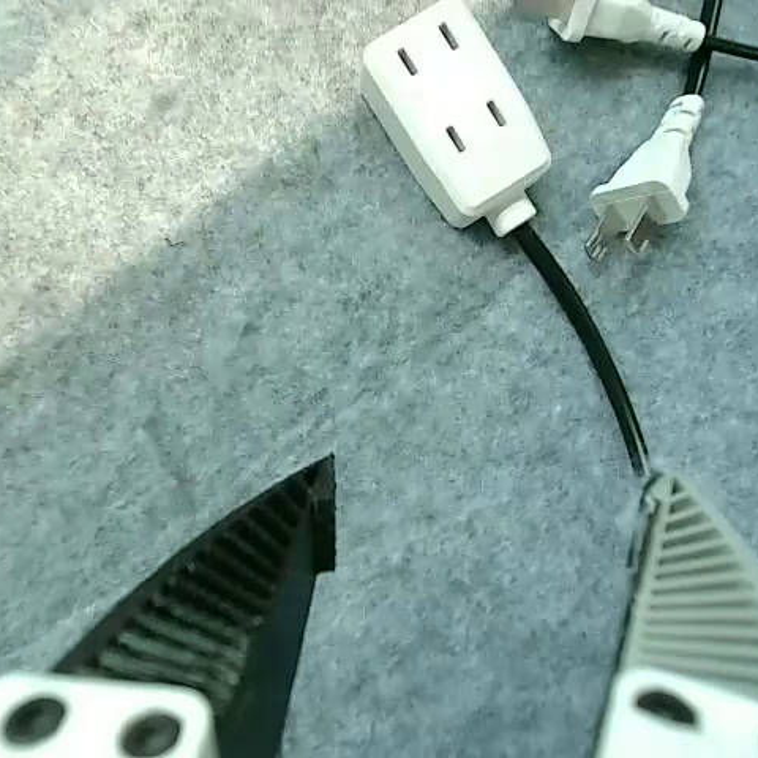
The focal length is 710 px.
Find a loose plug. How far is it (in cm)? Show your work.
Position in the image: (640, 191)
Opposite edges: (627, 160), (686, 213)
Size in the image = √((686 - 627)² + (213 - 160)²) = 79 px
Physical size ≈ 2.1 cm
Depth = focal length · physical size / size in the image = 710 · 2.1 / 79 = 18.9 cm
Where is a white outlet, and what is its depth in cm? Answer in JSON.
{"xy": [457, 111], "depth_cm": 17.4}
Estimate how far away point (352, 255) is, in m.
0.190
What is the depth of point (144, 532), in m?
0.184
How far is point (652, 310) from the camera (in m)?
0.193
